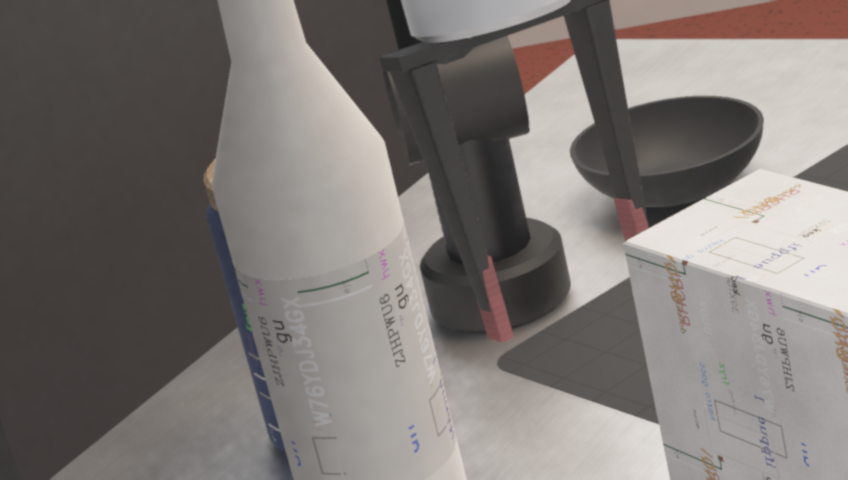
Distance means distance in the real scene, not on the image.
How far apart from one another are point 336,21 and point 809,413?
3.190 feet

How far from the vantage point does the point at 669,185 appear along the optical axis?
1.21 m

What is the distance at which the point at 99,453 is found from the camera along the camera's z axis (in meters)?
1.12

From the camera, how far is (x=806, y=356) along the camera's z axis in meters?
0.64

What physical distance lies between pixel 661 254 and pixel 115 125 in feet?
2.52

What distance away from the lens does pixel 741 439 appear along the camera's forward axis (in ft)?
2.25

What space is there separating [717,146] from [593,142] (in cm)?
7.4

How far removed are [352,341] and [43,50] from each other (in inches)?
19.83

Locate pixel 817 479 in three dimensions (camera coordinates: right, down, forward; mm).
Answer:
(122, 74, 660)

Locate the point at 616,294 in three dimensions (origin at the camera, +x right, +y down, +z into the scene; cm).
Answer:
(10.4, 2.9, 115.2)

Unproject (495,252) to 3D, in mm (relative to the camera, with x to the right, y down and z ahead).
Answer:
(38, 7, 1138)

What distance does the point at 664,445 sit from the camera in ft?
2.37

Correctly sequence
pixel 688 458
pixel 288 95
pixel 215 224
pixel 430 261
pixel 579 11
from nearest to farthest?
1. pixel 688 458
2. pixel 579 11
3. pixel 288 95
4. pixel 215 224
5. pixel 430 261

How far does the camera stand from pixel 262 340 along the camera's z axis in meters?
0.92

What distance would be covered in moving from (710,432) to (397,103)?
432 mm

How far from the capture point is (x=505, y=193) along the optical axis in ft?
3.71

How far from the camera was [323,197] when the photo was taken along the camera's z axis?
34.54 inches

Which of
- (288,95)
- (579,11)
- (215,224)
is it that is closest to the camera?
(579,11)

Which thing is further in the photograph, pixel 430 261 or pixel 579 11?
pixel 430 261

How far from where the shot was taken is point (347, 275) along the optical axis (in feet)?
2.93

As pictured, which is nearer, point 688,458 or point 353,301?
point 688,458
